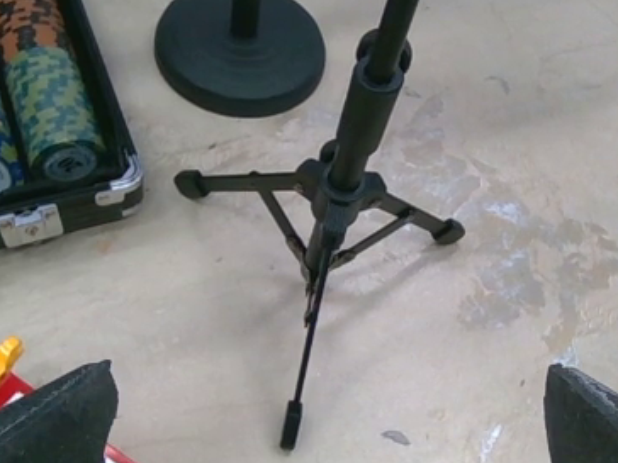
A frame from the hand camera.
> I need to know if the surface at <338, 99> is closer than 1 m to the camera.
yep
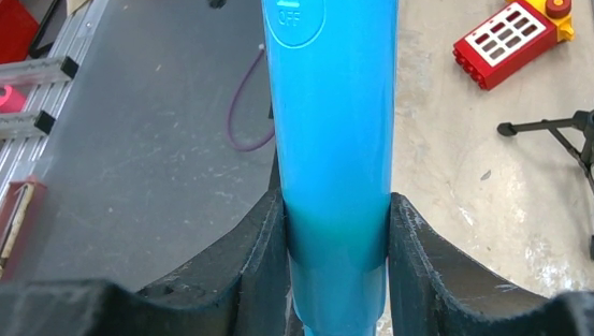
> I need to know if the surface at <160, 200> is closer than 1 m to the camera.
yep
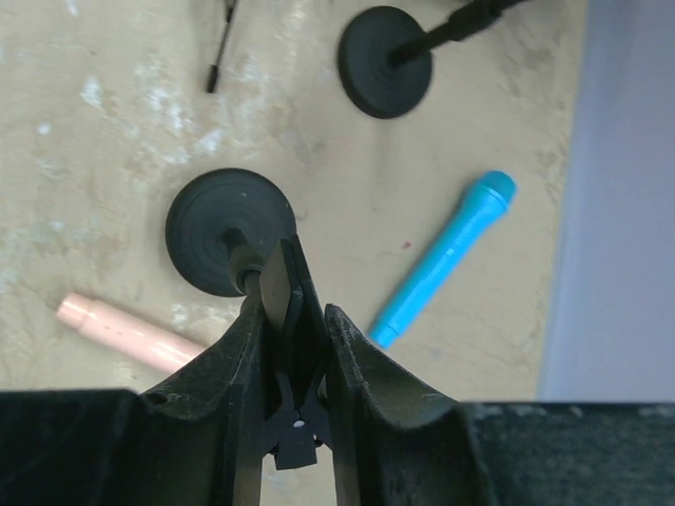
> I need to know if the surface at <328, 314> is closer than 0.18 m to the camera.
yep
